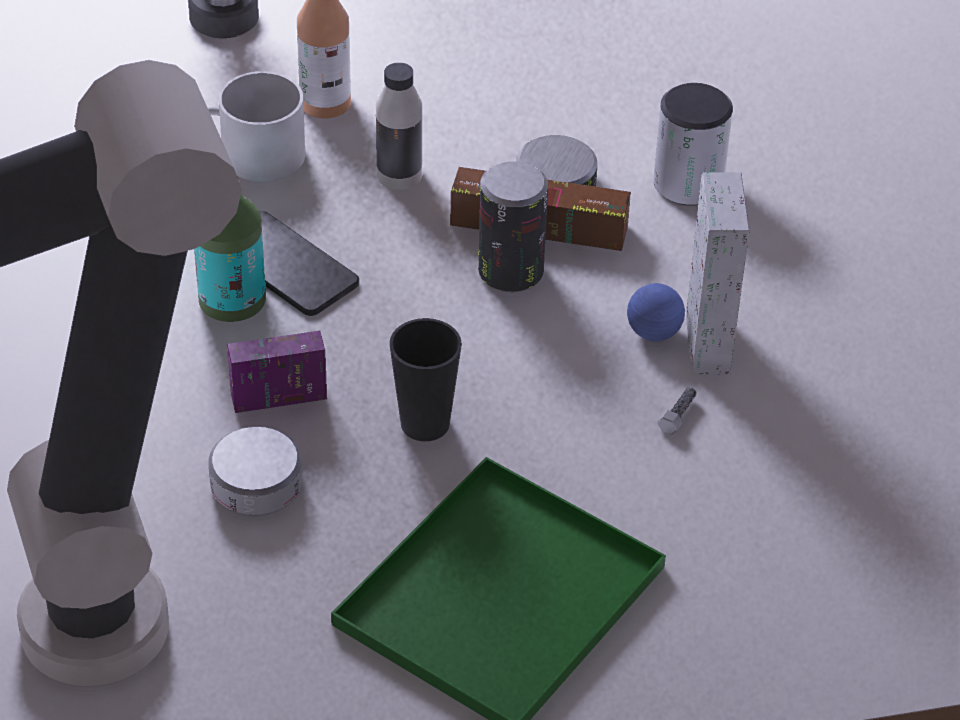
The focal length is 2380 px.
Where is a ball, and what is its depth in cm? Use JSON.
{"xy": [656, 312], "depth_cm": 228.8}
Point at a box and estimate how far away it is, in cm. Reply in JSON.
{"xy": [716, 272], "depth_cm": 220.1}
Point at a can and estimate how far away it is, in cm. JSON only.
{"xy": [255, 471], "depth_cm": 215.1}
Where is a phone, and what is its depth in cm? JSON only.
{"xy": [302, 269], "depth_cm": 237.9}
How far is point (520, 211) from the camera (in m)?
2.293
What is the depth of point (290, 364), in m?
2.219
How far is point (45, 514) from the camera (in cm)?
191.5
